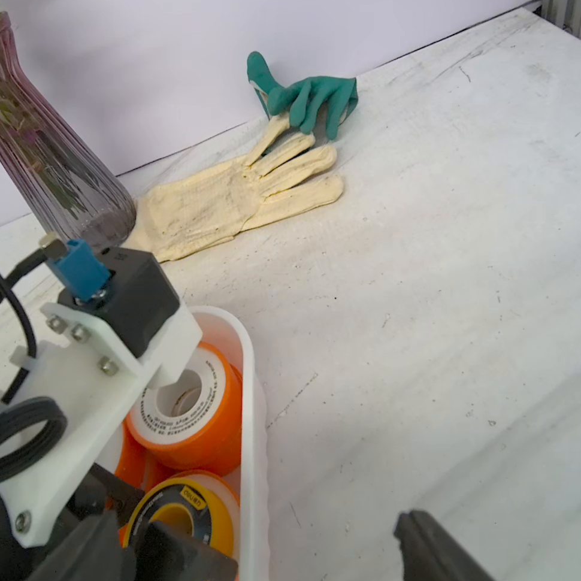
Q1. Would shoving the black-and-yellow spool at x=193, y=502 leftward bring it closer to the middle of the picture?
A1. No.

Q2. Switching this landscape shot to portrait by rotating it 90 degrees to the left, is the labelled orange spool at x=184, y=420 below or above the vase at x=81, y=202?
A2. Above.

Q3. To touch the labelled orange spool at x=184, y=420 and then the vase at x=81, y=202, should the gripper travel to the right or left?
A3. Left.

Q4. If you had to point to where the black-and-yellow spool at x=193, y=502 is, would you point right or left of centre?
A4. Left.

Q5. Is the sign of range_to(the black-and-yellow spool at x=193, y=502) minus range_to(the vase at x=81, y=202) negative or positive?
A5. Negative.

